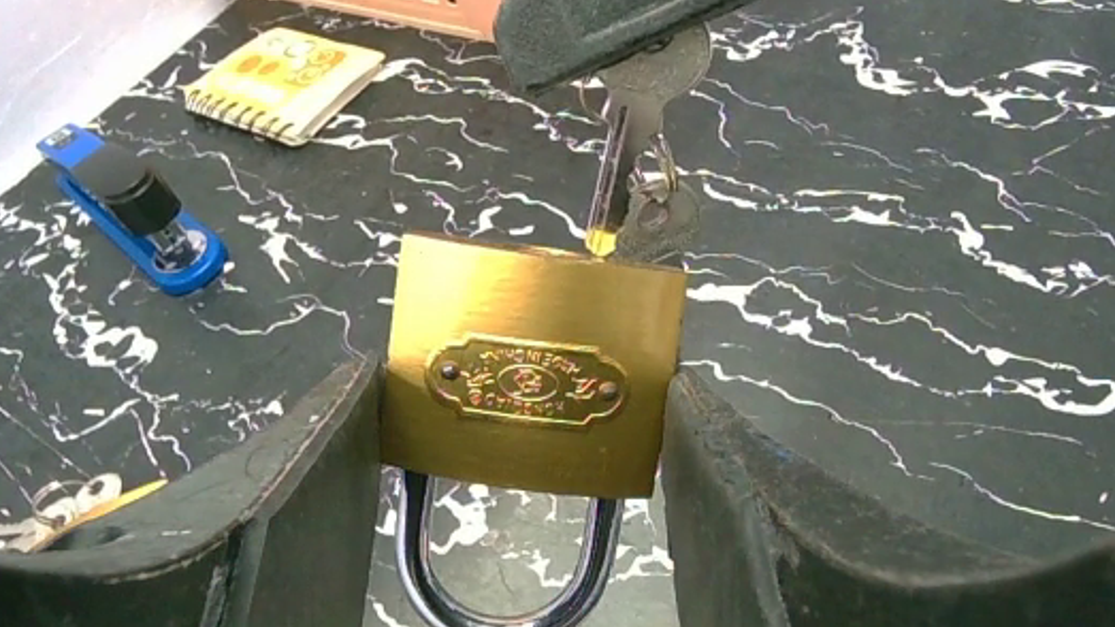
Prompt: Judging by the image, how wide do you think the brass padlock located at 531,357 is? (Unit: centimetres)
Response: The span of the brass padlock located at 531,357 from edge to edge is 4.6 cm.

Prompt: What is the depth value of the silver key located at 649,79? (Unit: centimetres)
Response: The estimated depth of the silver key located at 649,79 from the camera is 13.4 cm.

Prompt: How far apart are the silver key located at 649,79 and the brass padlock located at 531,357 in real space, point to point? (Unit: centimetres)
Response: Measured in 3D, the distance from the silver key located at 649,79 to the brass padlock located at 531,357 is 4.8 cm.

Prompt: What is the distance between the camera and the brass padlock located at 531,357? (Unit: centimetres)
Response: The camera is separated from the brass padlock located at 531,357 by 13.4 cm.

